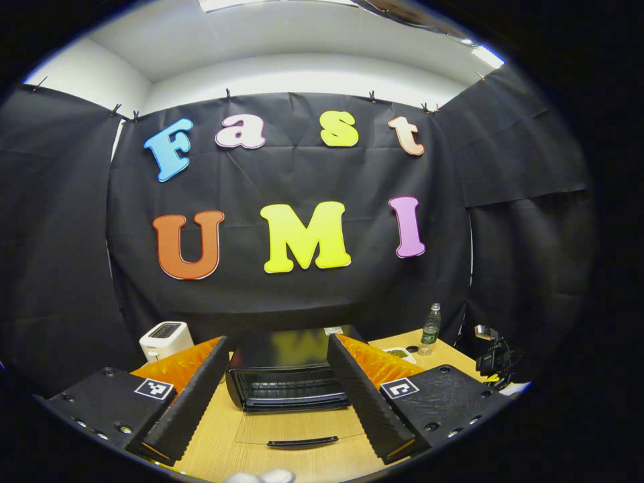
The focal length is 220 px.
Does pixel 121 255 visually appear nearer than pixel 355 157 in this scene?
Yes

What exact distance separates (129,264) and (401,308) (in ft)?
3.843

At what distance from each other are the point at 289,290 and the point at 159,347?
1.638 feet

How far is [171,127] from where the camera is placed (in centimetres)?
71.8

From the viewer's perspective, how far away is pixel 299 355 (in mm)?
398

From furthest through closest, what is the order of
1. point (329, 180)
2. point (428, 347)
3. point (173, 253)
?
1. point (329, 180)
2. point (173, 253)
3. point (428, 347)

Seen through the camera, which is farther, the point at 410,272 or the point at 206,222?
the point at 410,272

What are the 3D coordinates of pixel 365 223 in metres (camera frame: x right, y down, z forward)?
(0.178, -0.081, 0.857)

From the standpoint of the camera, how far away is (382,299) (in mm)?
837

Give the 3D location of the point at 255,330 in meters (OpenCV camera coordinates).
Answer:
(-0.239, 0.382, 0.712)

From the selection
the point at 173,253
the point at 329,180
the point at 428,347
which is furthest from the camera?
the point at 329,180

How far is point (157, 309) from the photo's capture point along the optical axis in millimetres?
625

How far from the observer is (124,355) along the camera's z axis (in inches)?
19.29

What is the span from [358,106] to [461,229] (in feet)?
2.873

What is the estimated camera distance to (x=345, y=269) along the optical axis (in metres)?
0.810

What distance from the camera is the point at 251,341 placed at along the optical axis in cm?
46.4

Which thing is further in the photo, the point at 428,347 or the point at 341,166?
the point at 341,166

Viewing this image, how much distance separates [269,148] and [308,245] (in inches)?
19.46

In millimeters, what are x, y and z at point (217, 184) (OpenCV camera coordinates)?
(-410, -269, 759)

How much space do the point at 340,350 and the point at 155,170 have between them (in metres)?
1.033

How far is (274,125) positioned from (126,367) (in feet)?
4.779

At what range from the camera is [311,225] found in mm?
809

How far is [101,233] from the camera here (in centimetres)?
50.5
